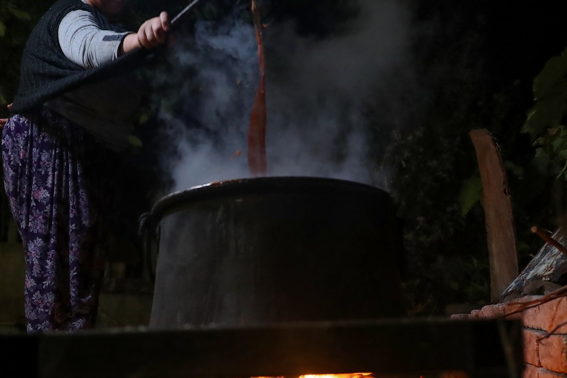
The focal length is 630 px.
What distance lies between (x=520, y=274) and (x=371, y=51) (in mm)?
3123

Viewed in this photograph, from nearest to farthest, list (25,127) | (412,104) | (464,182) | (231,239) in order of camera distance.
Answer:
(231,239) → (25,127) → (464,182) → (412,104)

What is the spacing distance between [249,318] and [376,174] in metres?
4.03

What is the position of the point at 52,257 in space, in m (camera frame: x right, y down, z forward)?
(-1.21, 0.36, 3.23)

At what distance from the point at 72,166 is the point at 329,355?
7.71ft

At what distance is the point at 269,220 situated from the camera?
2.37 metres

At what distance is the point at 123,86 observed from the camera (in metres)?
3.41

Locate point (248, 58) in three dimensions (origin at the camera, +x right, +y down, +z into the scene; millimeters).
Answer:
(-349, -1274, 6346)

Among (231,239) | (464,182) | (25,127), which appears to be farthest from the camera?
(464,182)

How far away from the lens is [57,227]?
3.27m

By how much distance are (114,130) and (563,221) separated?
8.47 ft

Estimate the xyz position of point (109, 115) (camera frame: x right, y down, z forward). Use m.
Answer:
(-0.93, -0.39, 3.40)

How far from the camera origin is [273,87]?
6021 mm

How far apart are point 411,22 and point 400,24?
29 cm

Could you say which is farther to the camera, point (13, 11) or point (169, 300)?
point (13, 11)

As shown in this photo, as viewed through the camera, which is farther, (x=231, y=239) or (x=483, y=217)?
(x=483, y=217)

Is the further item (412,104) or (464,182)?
(412,104)

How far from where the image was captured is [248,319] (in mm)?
2274

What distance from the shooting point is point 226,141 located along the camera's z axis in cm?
578

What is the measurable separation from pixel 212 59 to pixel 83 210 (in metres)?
3.71

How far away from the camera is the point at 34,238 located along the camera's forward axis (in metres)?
3.27

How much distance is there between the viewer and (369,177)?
598 cm

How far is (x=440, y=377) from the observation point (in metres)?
3.46
